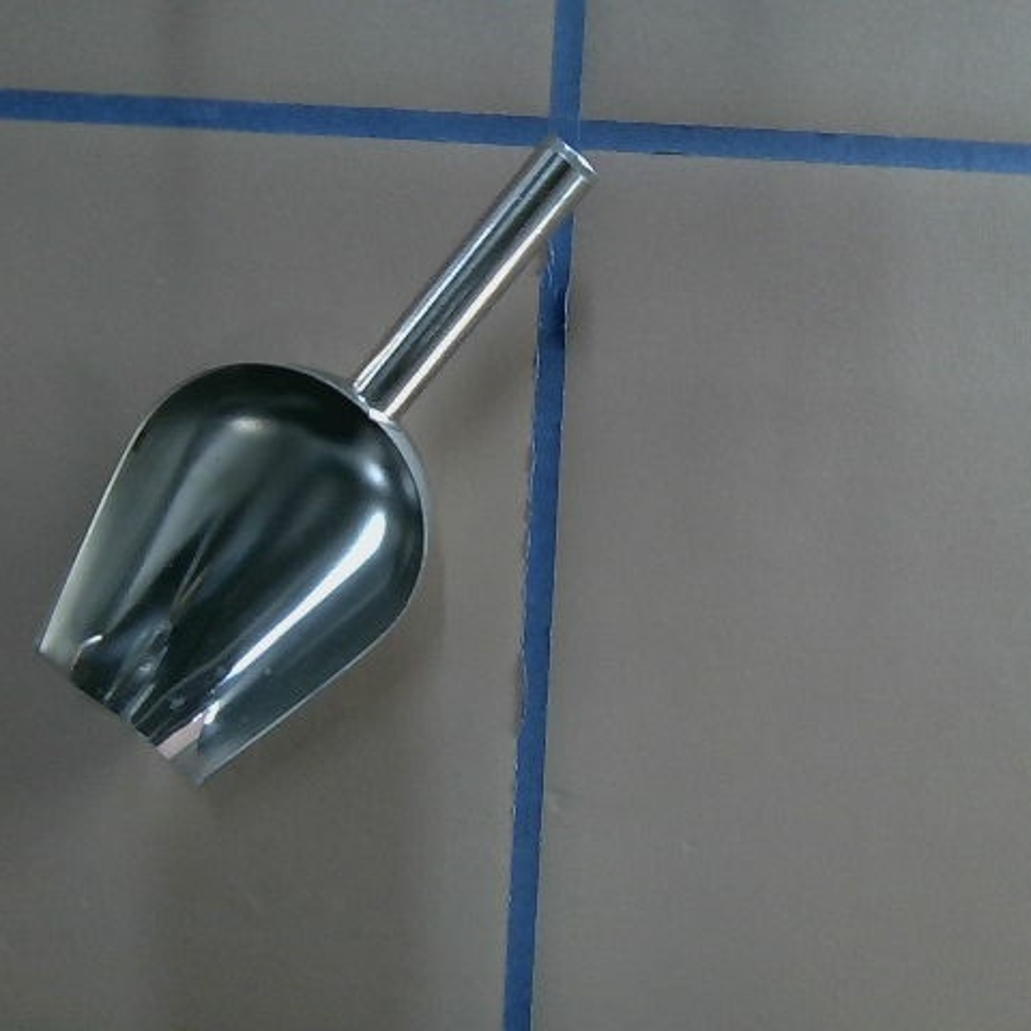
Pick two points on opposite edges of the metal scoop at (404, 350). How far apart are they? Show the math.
Physical size ≈ 22.9 cm
Edges: (117, 712), (568, 146)
Size in pixels = sqrt((568 - 117)^2 + (712 - 146)^2) = 724 px
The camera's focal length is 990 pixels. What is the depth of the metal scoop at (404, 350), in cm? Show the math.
Distance = focal length * physical size / size in pixels = 990 * 22.9 / 724 = 31.3 cm
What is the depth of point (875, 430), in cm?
34.2
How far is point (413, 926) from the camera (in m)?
0.351
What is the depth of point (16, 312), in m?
0.336
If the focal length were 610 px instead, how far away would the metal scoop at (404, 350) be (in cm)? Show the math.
Distance = focal length * physical size / size in pixels = 610 * 22.9 / 724 = 19.3 cm
